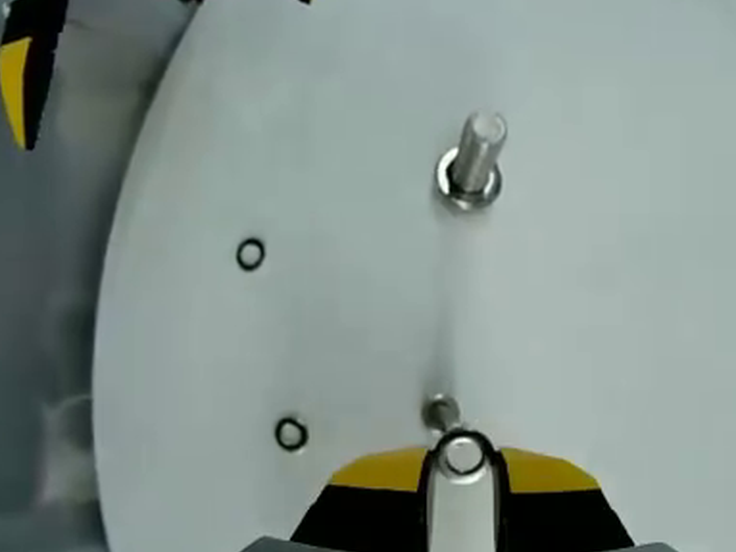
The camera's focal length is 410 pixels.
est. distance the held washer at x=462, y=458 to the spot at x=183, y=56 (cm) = 32.3
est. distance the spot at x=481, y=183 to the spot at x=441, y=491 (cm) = 16.0
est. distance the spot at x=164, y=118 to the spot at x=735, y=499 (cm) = 48.5
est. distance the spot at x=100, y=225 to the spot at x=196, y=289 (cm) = 10.3
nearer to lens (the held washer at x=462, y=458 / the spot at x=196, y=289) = held washer at x=462, y=458
